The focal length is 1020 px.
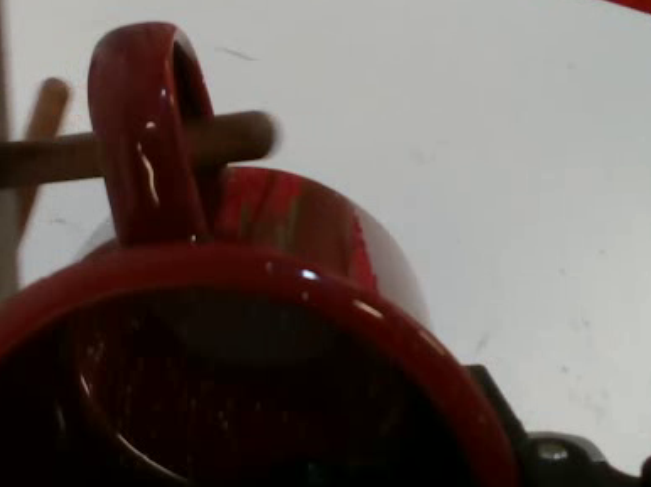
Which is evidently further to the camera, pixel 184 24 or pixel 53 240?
pixel 184 24

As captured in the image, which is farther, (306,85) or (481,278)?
(306,85)

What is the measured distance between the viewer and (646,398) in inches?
21.10

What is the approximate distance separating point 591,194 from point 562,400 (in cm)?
14.6

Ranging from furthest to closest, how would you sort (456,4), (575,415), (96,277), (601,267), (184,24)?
(456,4) → (184,24) → (601,267) → (575,415) → (96,277)

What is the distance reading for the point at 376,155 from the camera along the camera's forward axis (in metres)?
0.605

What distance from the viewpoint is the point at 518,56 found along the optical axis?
0.680 m

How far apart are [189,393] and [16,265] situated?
2.87 inches

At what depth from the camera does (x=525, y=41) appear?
0.691 metres

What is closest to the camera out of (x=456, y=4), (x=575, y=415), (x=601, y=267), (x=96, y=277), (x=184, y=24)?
(x=96, y=277)

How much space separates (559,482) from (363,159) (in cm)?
47.5

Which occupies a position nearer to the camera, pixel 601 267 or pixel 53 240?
pixel 53 240

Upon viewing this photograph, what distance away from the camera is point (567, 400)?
52.6cm

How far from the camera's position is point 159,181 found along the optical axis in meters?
0.139

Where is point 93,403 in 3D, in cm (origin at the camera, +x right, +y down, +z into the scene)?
(-4.5, 3.1, 19.5)

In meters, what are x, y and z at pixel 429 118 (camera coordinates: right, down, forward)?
(0.063, -0.077, 0.631)

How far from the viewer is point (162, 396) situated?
0.199 m

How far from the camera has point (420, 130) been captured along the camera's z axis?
623 millimetres

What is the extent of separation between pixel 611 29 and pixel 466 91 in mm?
133

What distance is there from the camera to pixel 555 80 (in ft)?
2.208

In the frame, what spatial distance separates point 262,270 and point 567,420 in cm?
41.8

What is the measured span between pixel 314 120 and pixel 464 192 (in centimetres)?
9.9

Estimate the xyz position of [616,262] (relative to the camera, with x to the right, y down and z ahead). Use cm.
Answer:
(16.3, 1.1, 58.8)
